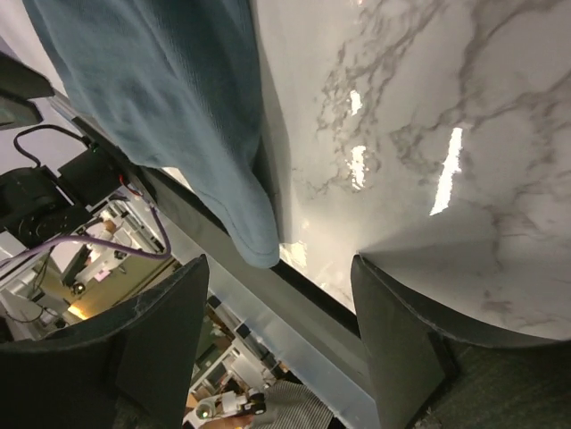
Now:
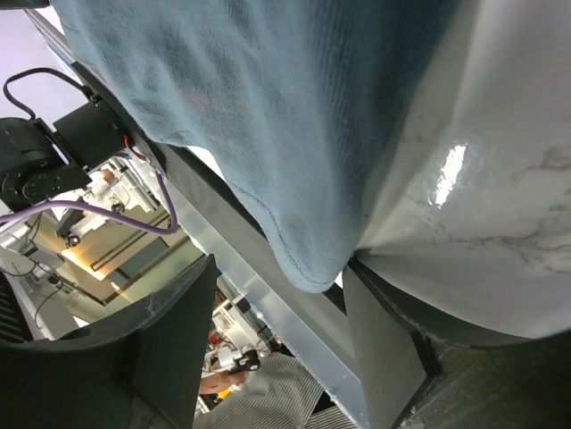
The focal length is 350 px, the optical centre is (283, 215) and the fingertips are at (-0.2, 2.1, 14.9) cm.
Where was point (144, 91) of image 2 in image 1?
[123, 123]
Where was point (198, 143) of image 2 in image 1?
[169, 163]
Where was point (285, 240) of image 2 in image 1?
[236, 226]
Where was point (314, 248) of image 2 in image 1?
[251, 223]
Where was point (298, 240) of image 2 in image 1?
[242, 222]
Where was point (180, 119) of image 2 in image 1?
[152, 143]
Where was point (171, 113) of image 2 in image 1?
[145, 140]
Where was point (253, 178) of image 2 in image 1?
[207, 180]
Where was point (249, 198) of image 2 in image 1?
[210, 199]
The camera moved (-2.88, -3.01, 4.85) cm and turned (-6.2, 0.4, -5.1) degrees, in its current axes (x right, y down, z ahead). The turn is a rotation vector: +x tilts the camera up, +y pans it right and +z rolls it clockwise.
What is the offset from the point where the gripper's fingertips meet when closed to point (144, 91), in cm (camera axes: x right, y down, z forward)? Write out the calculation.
Same point in image 1: (123, 123)
Lens distortion: small
Corrected for the turn = (123, 123) rotated by (6.2, -0.4, 5.1) degrees = (125, 66)
Disparity in y = 66 - 91 = -25 px
Pixels from centre = 66 - 215 = -149 px
Depth = (focal length * move down - pixels from centre * move ahead) / disparity = (350 * (-3.01) - (-149) * 4.85) / (-25) = (-1053.5 - (-722.65)) / (-25) = -330.85 / (-25) = 13.2 cm
Right of the camera = (x - centre x) * depth / focal length = (144 - 283) * 13.2 / 350 = -5.2 cm
Down from the camera = (y - centre y) * depth / focal length = (91 - 215) * 13.2 / 350 = -4.7 cm
Offset = (right, down, depth) - fingertips = (-5.2, -4.7, 13.2) - (-0.2, 2.1, 14.9) = (-5.0, -6.8, -1.7) cm
Between the fingers? no
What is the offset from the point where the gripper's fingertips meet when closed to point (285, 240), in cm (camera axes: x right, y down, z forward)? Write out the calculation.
Same point in image 1: (236, 226)
Lens distortion: small
Corrected for the turn = (236, 226) rotated by (6.2, -0.4, 5.1) degrees = (234, 184)
Disparity in y = 184 - 240 = -56 px
Pixels from centre = 184 - 215 = -31 px
Depth = (focal length * move down - pixels from centre * move ahead) / disparity = (350 * (-3.01) - (-31) * 4.85) / (-56) = (-1053.5 - (-150.35)) / (-56) = -903.15 / (-56) = 16.1 cm
Right of the camera = (x - centre x) * depth / focal length = (285 - 283) * 16.1 / 350 = 0.1 cm
Down from the camera = (y - centre y) * depth / focal length = (240 - 215) * 16.1 / 350 = 1.2 cm
Offset = (right, down, depth) - fingertips = (0.1, 1.2, 16.1) - (-0.2, 2.1, 14.9) = (0.3, -0.9, 1.2) cm
Between the fingers? maybe
